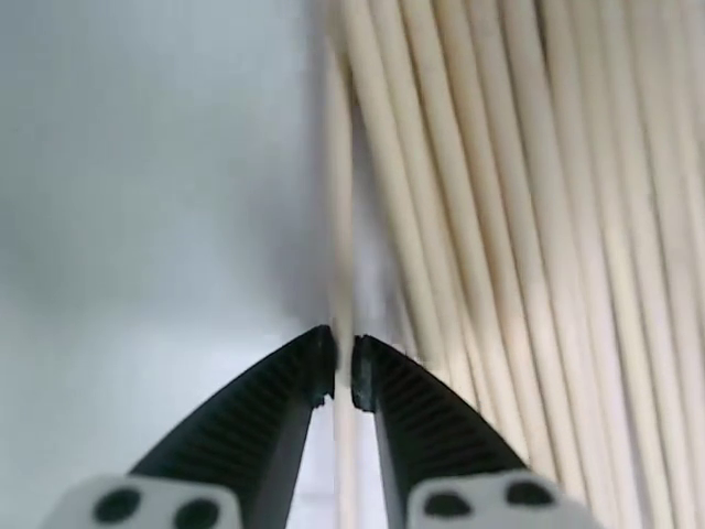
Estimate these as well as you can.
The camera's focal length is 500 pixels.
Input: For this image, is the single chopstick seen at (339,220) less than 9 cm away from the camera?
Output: No
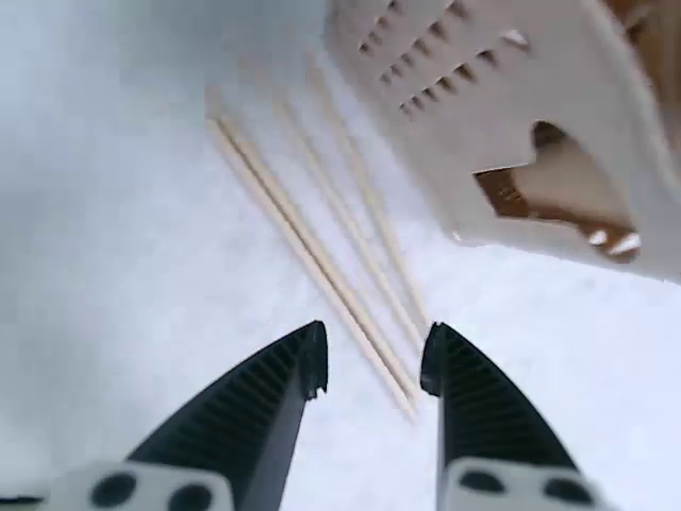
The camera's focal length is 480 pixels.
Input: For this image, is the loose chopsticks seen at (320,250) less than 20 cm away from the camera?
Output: No
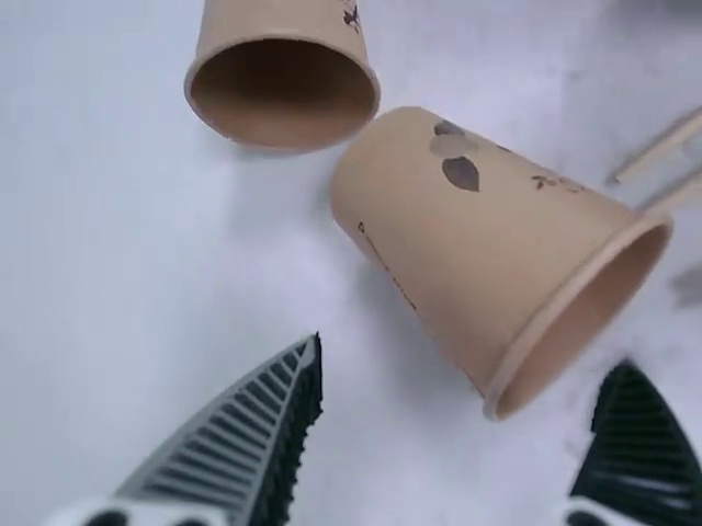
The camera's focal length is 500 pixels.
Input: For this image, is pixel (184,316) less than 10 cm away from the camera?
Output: No
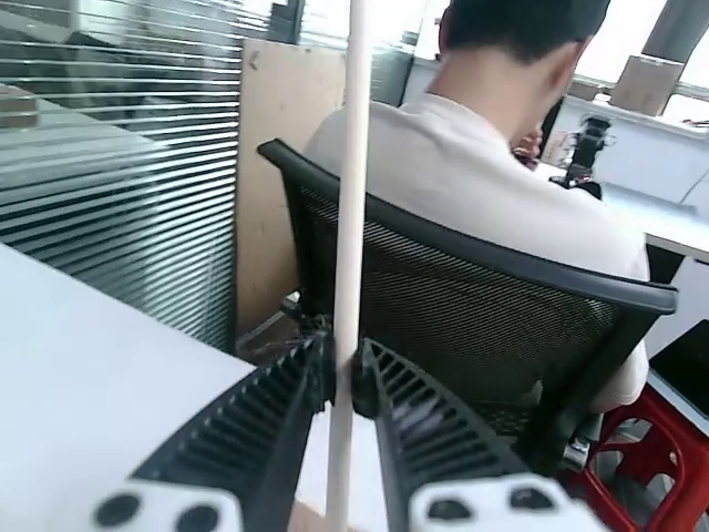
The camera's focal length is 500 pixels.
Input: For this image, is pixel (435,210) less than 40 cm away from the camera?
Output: No
